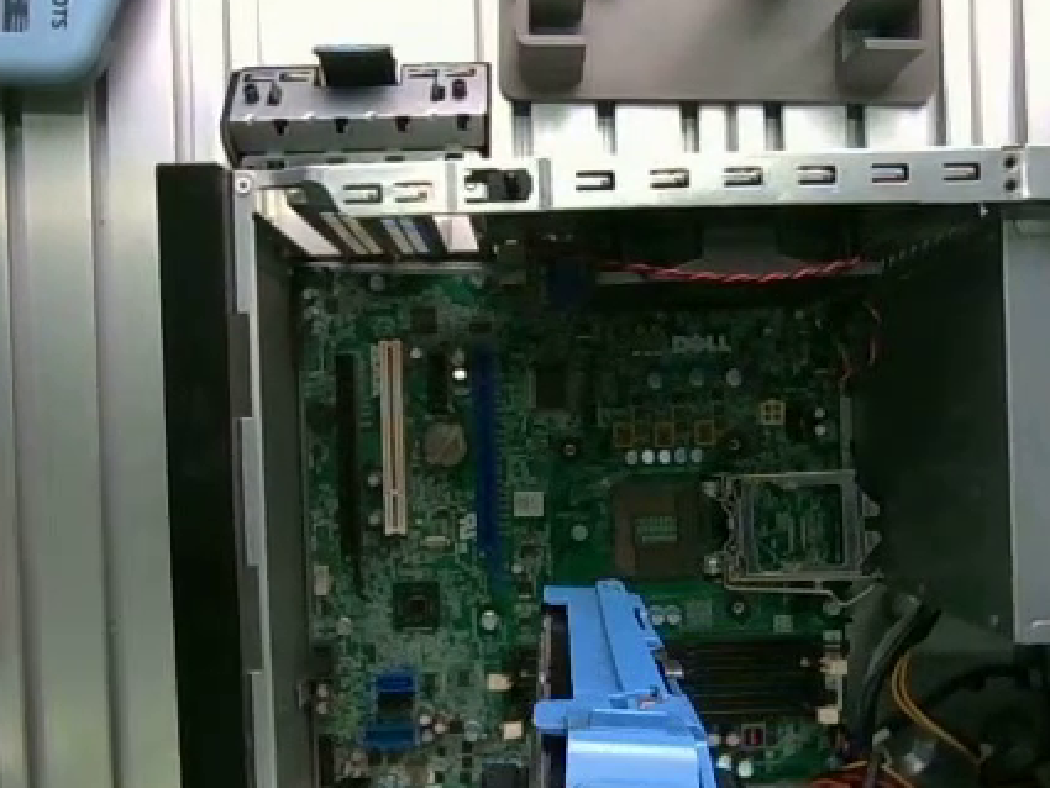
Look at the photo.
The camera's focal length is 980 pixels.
**Question:** 8 centimetres wide hole, the square chip at (658, 515) pass or not
A) Yes B) No
**Answer:** A) Yes

**Question:** Give the depth of the motherboard at (510, 440) relative to the camera.
A) 175.2 centimetres B) 88.1 centimetres C) 44.3 centimetres
**Answer:** C) 44.3 centimetres

